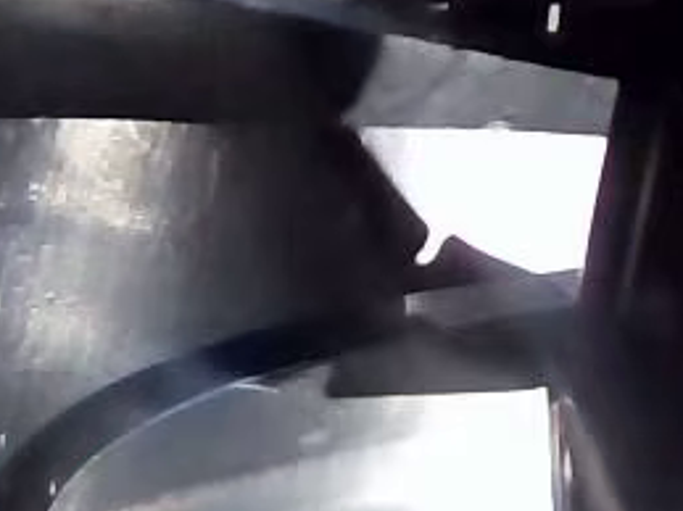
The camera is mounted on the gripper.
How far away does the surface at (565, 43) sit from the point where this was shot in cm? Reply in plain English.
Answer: The estimated depth of the surface at (565, 43) from the camera is 7.4 cm.
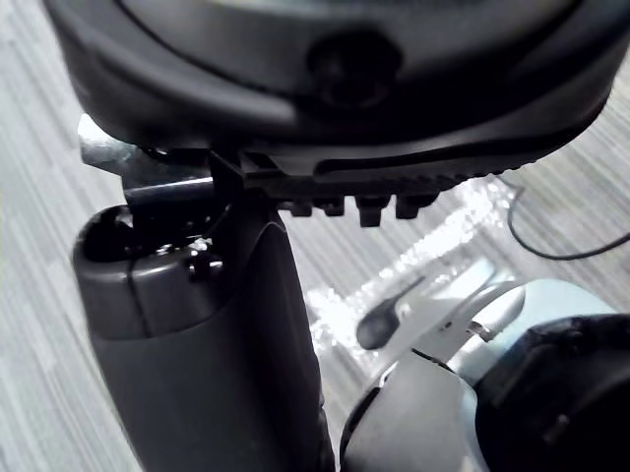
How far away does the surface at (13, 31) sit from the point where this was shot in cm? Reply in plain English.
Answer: The estimated depth of the surface at (13, 31) from the camera is 73.3 cm.
